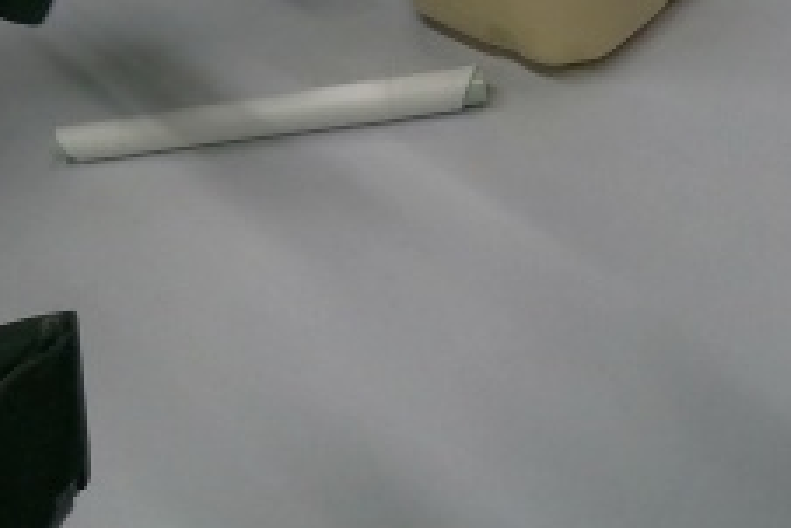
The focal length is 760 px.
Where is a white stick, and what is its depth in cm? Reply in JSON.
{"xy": [425, 96], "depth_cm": 22.8}
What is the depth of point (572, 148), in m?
0.21
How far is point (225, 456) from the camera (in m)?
0.18
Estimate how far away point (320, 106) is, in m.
0.23
